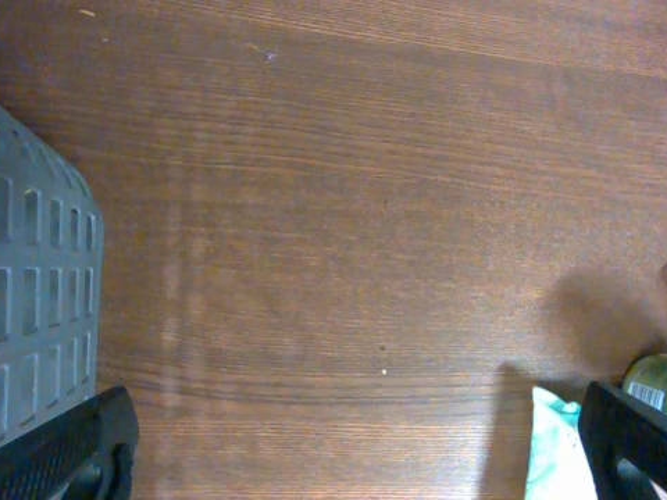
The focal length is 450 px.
Operator: Compute the left/right, up/down and forward/back components of the move to the grey slotted basket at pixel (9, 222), in the hand frame. Give it in cm. Leave out the unit. Count left and up and forward as positive.
Robot: 14.2, 0.3, 9.6
